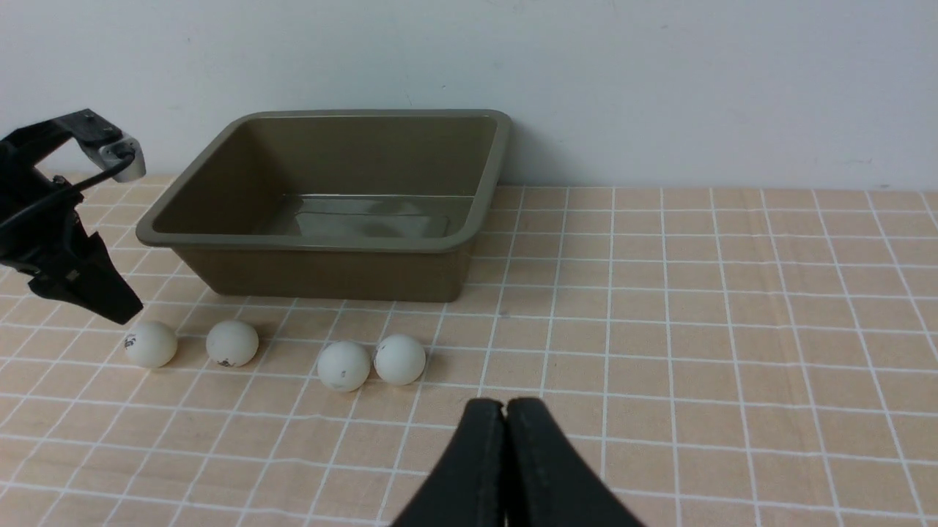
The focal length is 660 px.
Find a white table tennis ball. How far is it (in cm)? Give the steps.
Position in the image: (232, 341)
Edge pixels: (229, 366), (235, 321)
Apparent size = √((235 − 229)² + (366 − 321)²) = 45 px
Real size ≈ 3.7 cm
Depth = focal length × real size ÷ apparent size = 660 × 3.7 ÷ 45 = 54.3 cm
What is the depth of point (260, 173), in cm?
73.0
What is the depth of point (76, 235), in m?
0.483
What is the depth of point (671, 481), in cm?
43.4
